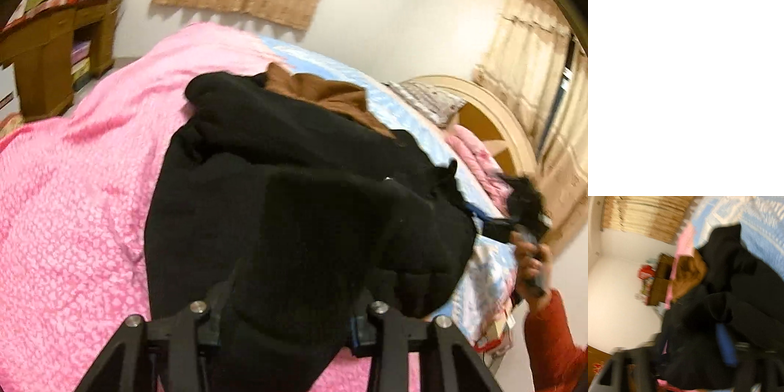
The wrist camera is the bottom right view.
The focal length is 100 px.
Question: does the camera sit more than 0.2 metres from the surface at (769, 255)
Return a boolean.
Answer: false

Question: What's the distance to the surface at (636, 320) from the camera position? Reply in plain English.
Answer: The surface at (636, 320) has a depth from the camera of 1.82 metres.

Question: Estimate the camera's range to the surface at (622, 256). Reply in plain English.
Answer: Along the camera's viewing axis, the surface at (622, 256) is 2.35 metres out.

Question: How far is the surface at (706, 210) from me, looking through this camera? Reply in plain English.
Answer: In camera coordinates, the surface at (706, 210) has a depth of 0.47 metres.

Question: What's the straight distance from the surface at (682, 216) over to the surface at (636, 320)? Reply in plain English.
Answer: Measured point to point, the surface at (682, 216) and the surface at (636, 320) are 2.19 metres apart.

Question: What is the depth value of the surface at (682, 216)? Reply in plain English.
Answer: The picture puts the surface at (682, 216) at a depth of 1.54 metres.

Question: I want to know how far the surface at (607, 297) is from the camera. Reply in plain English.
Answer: The estimated depth of the surface at (607, 297) from the camera is 1.73 metres.

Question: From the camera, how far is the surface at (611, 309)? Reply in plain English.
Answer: The z-distance from the camera to the surface at (611, 309) is 1.67 metres.

